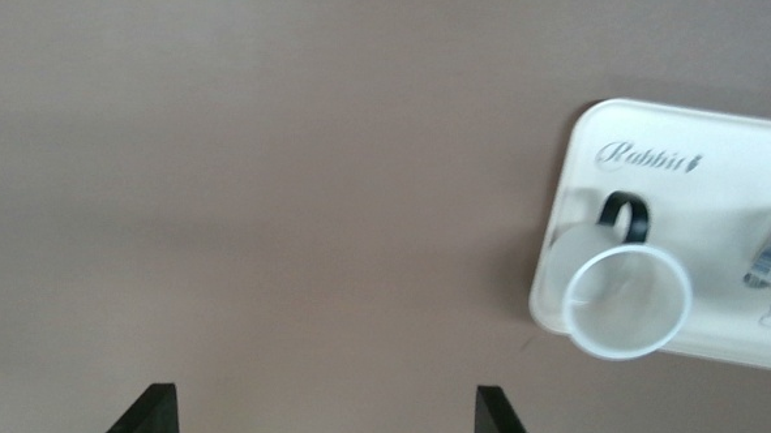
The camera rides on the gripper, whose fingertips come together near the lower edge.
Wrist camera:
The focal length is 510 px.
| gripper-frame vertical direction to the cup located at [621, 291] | Down. |
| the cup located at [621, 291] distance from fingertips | 40.1 cm. |
